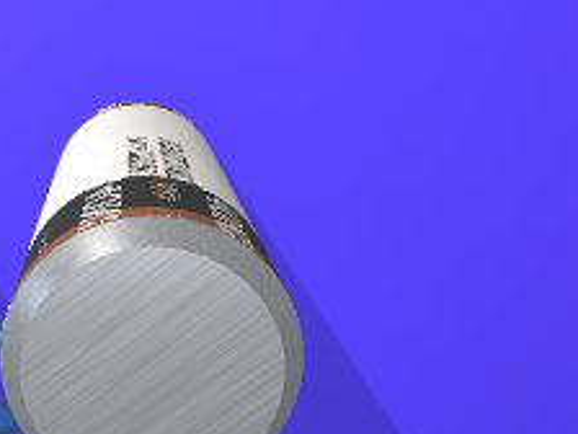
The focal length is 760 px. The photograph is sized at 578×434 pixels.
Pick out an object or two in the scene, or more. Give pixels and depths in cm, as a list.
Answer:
- can (148, 313): 12.8 cm

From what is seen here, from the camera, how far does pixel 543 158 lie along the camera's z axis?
28.4cm

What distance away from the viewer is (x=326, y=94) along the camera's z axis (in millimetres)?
261

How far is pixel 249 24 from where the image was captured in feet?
0.817

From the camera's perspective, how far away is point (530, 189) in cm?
28.6

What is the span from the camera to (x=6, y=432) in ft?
0.654
